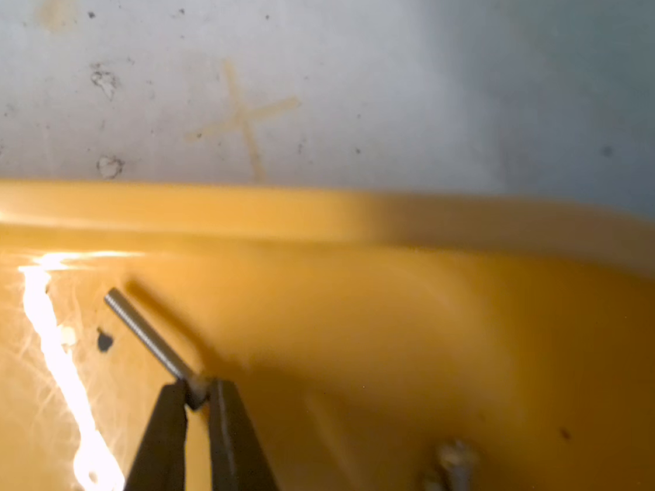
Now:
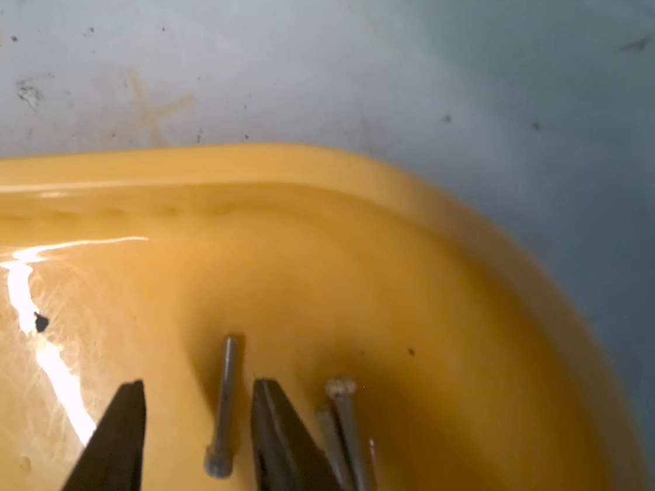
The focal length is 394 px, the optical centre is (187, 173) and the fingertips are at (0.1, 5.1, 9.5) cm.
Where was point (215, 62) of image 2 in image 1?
[326, 60]
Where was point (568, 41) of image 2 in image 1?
out of view
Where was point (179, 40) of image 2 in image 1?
[285, 31]
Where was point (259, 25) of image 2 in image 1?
[383, 20]
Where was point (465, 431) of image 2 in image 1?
out of view
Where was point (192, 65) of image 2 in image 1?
[298, 61]
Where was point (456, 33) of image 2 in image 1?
[627, 49]
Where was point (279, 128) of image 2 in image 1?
[399, 146]
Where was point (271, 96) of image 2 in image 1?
[392, 105]
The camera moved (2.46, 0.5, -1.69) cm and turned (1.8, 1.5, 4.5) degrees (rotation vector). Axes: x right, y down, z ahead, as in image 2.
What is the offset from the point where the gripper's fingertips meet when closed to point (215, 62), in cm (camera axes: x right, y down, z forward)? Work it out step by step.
In image 1: (326, 60)
Lens distortion: small
With the camera's turn undone = (326, 60) rotated by (-1.8, -1.5, -4.5) degrees = (305, 64)
Parallax in x = 305 − 215 = 90 px
Pixels from centre = 305 − 187 = 118 px
Depth = (focal length × move right − pixels from centre × move ahead) / parallax = (394 × 2.46 − 118 × (-1.69)) / 90 = (969.24 − (-199.42)) / 90 = 1168.66 / 90 = 13.0 cm
Right of the camera ≈ 0.9 cm
Down from the camera ≈ -3.4 cm
Offset = (right, down, depth) − fingertips = (0.9, -3.4, 13.0) − (0.1, 5.1, 9.5) = (0.8, -8.5, 3.5) cm
Between the fingers? no
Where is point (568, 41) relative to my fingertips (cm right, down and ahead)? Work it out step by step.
In image 1: out of view, so can't triangulate
Estimated depth ≈ 11.7 cm
Right of the camera ≈ 11.3 cm
Down from the camera ≈ -3.7 cm
Offset = (right, down, depth) − fingertips = (11.3, -3.7, 11.7) − (0.1, 5.1, 9.5) = (11.2, -8.8, 2.2) cm
Between the fingers? no
